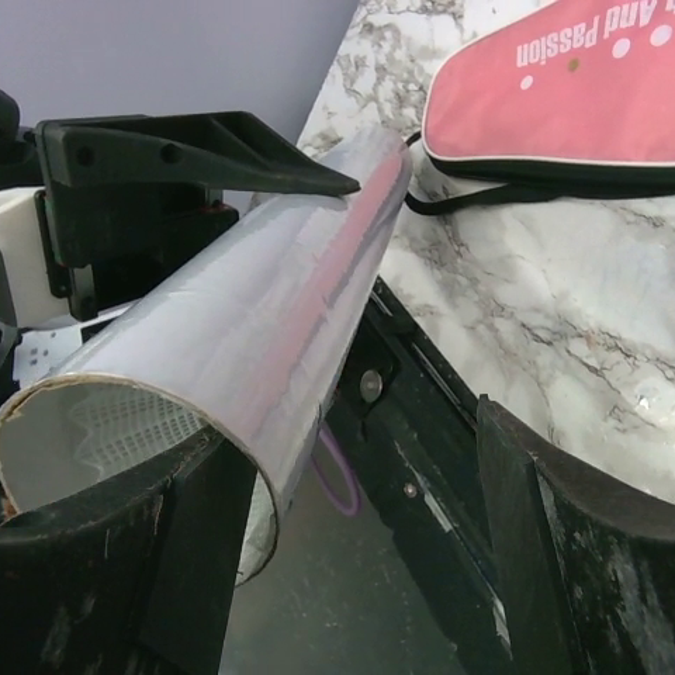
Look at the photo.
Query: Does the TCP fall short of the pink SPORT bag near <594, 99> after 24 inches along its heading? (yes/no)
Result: No.
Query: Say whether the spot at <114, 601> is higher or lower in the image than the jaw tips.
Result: Lower.
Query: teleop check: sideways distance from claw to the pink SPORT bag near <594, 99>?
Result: 138 millimetres to the right.
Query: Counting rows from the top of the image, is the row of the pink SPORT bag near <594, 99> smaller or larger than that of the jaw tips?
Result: Smaller.
